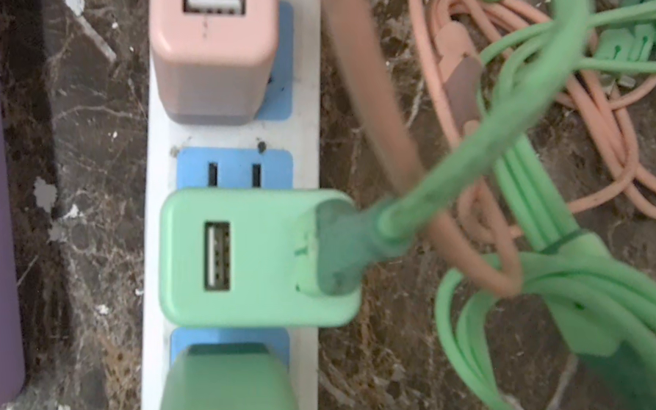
Find the distance between point (236, 168) and the camera. (Unit: inches) No need to be exact. Format: JSON
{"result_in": 5}
Between point (558, 367) and point (517, 17), what's the distance, in inches? No need to be exact. Format: JSON
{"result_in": 5}
What depth would a depth sensor at the camera report for point (470, 400), in inches? No need to be exact. Format: JSON
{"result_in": 7}
checking depth order, point (260, 246) or point (390, 27) nearer the camera? Format: JSON
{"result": "point (260, 246)"}
